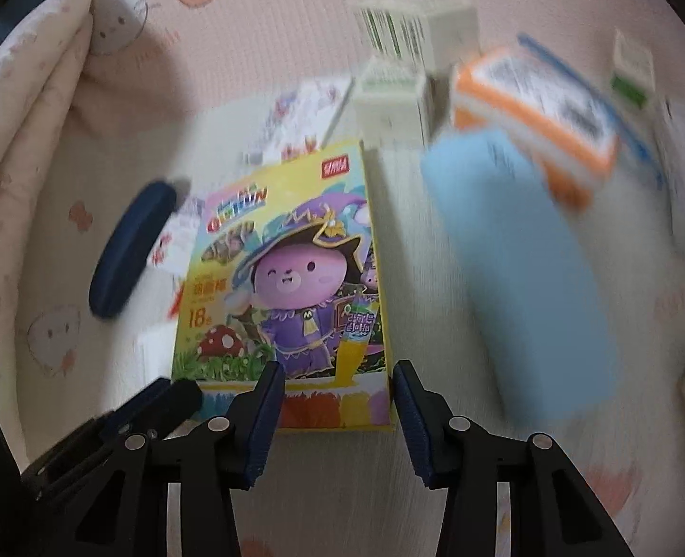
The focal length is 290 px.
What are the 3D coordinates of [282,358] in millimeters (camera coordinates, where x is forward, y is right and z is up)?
(130, -28, -37)

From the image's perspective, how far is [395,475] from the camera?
0.359 feet

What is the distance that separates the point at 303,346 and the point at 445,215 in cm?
10.0

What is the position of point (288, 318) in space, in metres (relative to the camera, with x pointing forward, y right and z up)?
(0.138, -0.026, -0.019)

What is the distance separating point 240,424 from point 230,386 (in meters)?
0.065

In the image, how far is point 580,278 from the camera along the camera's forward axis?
10.0 cm

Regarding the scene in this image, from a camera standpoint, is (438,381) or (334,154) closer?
(438,381)

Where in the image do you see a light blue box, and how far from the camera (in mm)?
[521,274], 115 mm

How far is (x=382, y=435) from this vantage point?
0.119m

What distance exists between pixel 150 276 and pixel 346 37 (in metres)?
0.296

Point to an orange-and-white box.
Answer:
(535, 122)

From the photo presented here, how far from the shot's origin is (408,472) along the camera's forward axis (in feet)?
0.358

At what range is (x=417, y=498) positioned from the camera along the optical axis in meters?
0.104

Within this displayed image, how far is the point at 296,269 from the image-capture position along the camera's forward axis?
5.87 inches

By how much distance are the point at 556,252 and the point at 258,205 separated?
17.4cm

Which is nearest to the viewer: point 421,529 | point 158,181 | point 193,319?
point 421,529

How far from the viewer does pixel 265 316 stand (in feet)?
0.470

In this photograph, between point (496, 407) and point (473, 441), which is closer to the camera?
point (473, 441)

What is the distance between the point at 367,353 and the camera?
0.390ft
